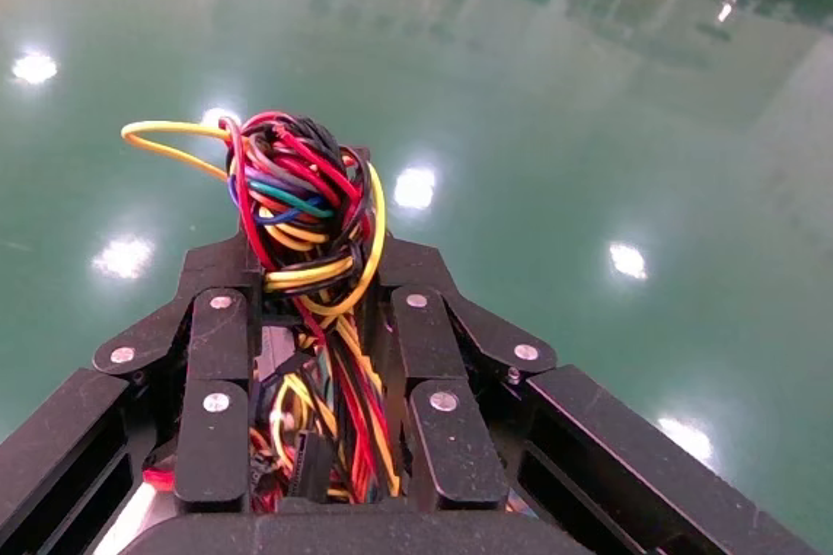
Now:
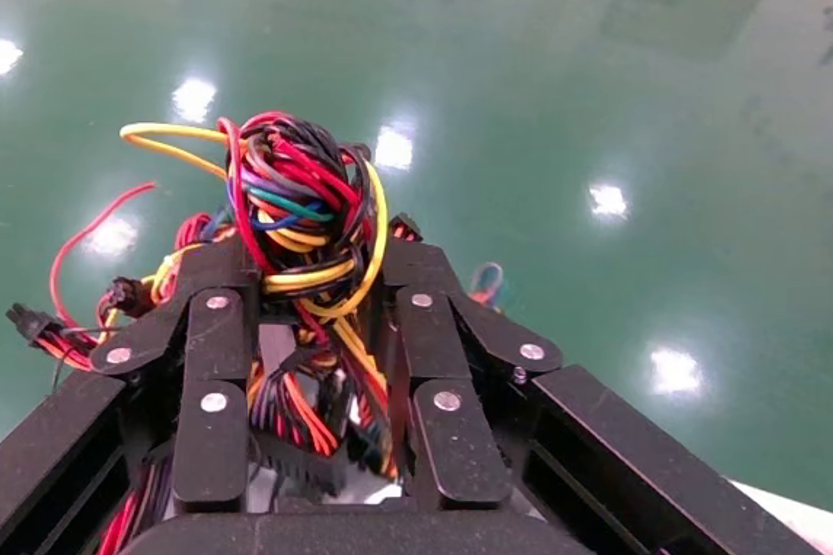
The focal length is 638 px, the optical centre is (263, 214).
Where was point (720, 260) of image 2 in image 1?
[736, 338]
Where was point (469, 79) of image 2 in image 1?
[494, 133]
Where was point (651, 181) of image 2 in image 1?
[670, 250]
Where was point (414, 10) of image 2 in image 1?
[444, 60]
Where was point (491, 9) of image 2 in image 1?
[521, 64]
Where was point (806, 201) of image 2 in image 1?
[828, 284]
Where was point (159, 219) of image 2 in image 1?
[178, 253]
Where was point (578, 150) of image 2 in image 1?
[599, 214]
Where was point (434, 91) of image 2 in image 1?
[459, 142]
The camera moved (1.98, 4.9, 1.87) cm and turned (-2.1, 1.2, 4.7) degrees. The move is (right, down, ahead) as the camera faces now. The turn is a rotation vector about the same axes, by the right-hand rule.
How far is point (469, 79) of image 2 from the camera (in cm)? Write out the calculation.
Same point in image 1: (494, 133)
Lens distortion: small
With the camera's turn undone = (494, 133) rotated by (2.1, -1.2, -4.7) degrees = (472, 92)
Disparity in y = 92 - 79 = 13 px
Pixels from centre = 92 - 214 = -122 px
Depth = (focal length · move down - pixels from centre · move ahead) / disparity = (638 · 4.9 - (-122) · 1.87) / 13 = (3126.2 - (-228.14)) / 13 = 3354.34 / 13 = 258.0 cm
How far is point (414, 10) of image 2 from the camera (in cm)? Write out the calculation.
Same point in image 1: (444, 60)
Lens distortion: small
With the camera's turn undone = (444, 60) rotated by (2.1, -1.2, -4.7) degrees = (417, 22)
Disparity in y = 22 - 10 = 12 px
Pixels from centre = 22 - 214 = -192 px
Depth = (focal length · move down - pixels from centre · move ahead) / disparity = (638 · 4.9 - (-192) · 1.87) / 12 = (3126.2 - (-359.04)) / 12 = 3485.24 / 12 = 290.4 cm
